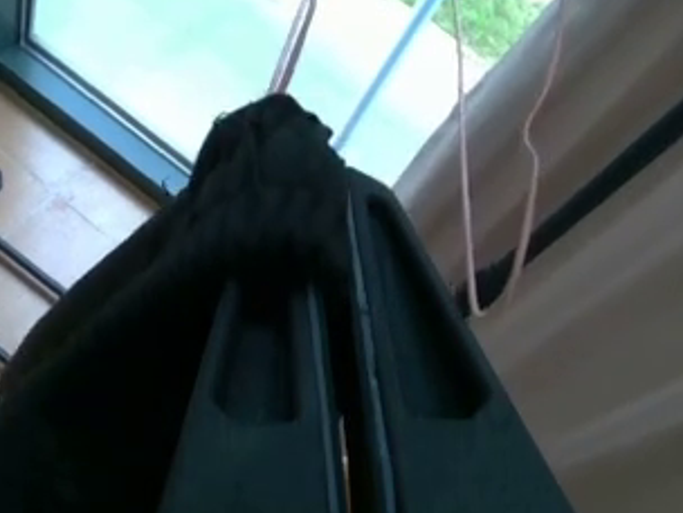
Q: Of the two, the spot at pixel x=553, y=190 and the spot at pixel x=513, y=334, which is closest to the camera?
A: the spot at pixel x=553, y=190
Q: Checking: how far is the spot at pixel x=659, y=385 from my camera right now? Round it.
A: 84 centimetres
Q: Find which of the spot at pixel x=138, y=208 and the spot at pixel x=623, y=210 lies farther from the camera.
A: the spot at pixel x=138, y=208
Q: Check whether the distance from the camera to the spot at pixel x=677, y=401 is below 200 centimetres. (yes/no)
A: yes
Q: How far does the spot at pixel x=675, y=241 lie from the point of view of this shot? Round it.
A: 72 centimetres
Q: how far apart the spot at pixel x=553, y=190 and the spot at pixel x=677, y=401
Round it.
A: 28 centimetres
